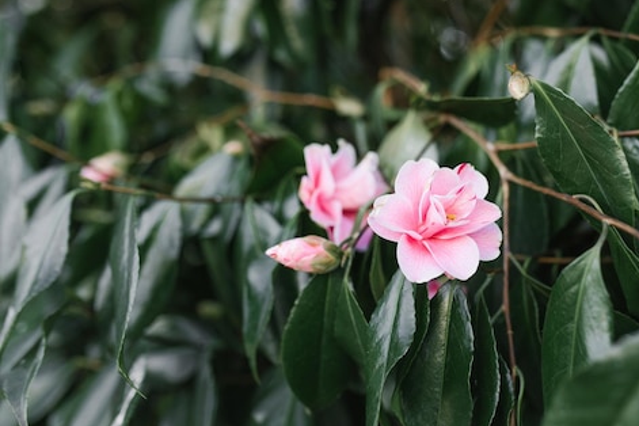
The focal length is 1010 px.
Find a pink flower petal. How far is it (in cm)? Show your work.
Location: (455, 255)
Edge pixels: (422, 242), (476, 266)
Apparent size = √((476 − 422)² + (266 − 242)²) = 59 px
Real size ≈ 3.0 cm
Distance = focal length × real size ÷ apparent size = 1010 × 3.0 ÷ 59 = 51.4 cm
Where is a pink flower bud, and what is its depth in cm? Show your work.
Location: (307, 254)
Edge pixels: (266, 251), (339, 257)
Apparent size = √((339 − 266)² + (257 − 251)²) = 73 px
Real size ≈ 4.0 cm
Distance = focal length × real size ÷ apparent size = 1010 × 4.0 ÷ 73 = 55.3 cm
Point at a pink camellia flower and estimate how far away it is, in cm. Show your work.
Location: (438, 220)
Edge pixels: (387, 194), (497, 255)
Apparent size = √((497 − 387)² + (255 − 194)²) = 126 px
Real size ≈ 6.4 cm
Distance = focal length × real size ÷ apparent size = 1010 × 6.4 ÷ 126 = 51.3 cm
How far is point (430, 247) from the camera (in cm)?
50.7
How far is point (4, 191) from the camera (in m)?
0.693
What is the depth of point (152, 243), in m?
0.627
